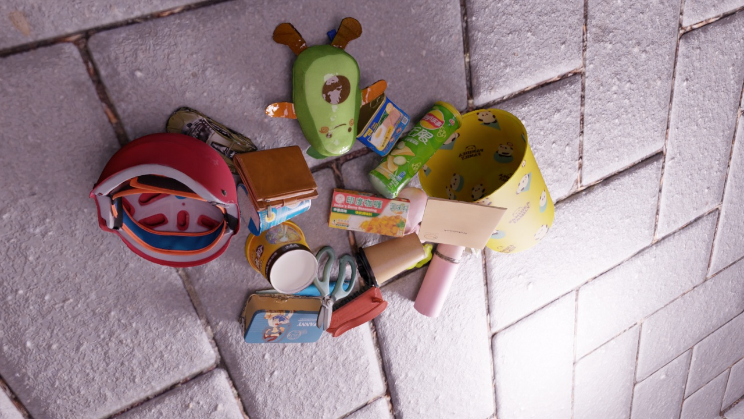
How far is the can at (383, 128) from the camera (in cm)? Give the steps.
Edge pixels: (393, 102), (364, 145)
Physical size across the view ≈ 9.9 cm
Size in pixels = √((393 − 364)² + (145 − 102)²) = 52 px
Focal length ≈ 530 px
Depth = focal length × physical size / size in pixels = 530 × 9.9 / 52 = 100.9 cm
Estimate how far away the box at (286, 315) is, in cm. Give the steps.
Edge pixels: (239, 318), (317, 318)
Physical size across the view ≈ 15.8 cm
Size in pixels = 317 − 239 = 78 px
Depth = focal length × physical size / size in pixels = 530 × 15.8 / 78 = 107.4 cm
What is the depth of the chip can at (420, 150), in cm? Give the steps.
Edge pixels: (454, 106), (377, 190)
Physical size across the view ≈ 22.7 cm
Size in pixels = √((454 − 377)² + (190 − 106)²) = 114 px
Depth = focal length × physical size / size in pixels = 530 × 22.7 / 114 = 105.5 cm
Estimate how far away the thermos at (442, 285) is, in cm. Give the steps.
Edge pixels: (453, 245), (424, 315)
Physical size across the view ≈ 18.0 cm
Size in pixels = √((453 − 424)² + (315 − 245)²) = 76 px
Depth = focal length × physical size / size in pixels = 530 × 18.0 / 76 = 125.5 cm
